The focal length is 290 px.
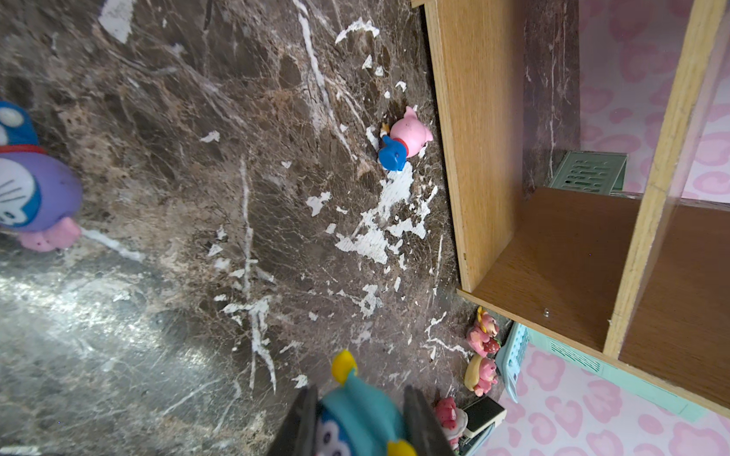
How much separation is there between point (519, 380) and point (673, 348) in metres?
0.566

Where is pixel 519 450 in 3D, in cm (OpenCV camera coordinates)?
(36.4, 49.3, 67.4)

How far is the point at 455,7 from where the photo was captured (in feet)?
0.791

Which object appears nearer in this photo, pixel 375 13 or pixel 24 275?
pixel 24 275

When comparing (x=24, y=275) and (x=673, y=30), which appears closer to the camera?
(x=24, y=275)

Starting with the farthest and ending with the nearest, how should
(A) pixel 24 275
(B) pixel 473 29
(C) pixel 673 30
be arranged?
1. (C) pixel 673 30
2. (B) pixel 473 29
3. (A) pixel 24 275

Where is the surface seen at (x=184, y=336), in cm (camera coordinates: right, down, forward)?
(-11.1, 6.3, 17.6)

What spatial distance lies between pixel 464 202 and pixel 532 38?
23.5 centimetres

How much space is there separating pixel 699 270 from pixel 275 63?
45.5 cm

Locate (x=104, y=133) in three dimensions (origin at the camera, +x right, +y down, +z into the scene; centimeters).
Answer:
(-11.9, -4.0, 13.4)

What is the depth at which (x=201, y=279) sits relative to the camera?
17.5cm

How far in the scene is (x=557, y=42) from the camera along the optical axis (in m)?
0.434

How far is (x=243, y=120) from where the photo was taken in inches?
6.81

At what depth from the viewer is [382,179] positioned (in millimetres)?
258

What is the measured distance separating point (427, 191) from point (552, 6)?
31.7 centimetres

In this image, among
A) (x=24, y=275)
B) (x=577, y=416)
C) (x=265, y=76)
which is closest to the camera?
(x=24, y=275)

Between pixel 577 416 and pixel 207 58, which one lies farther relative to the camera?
pixel 577 416

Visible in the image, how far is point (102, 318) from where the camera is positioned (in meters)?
0.147

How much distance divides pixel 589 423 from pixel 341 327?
725mm

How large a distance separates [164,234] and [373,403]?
0.141m

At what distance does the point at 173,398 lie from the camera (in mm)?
179

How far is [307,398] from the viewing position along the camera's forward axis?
0.085m

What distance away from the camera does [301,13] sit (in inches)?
7.17
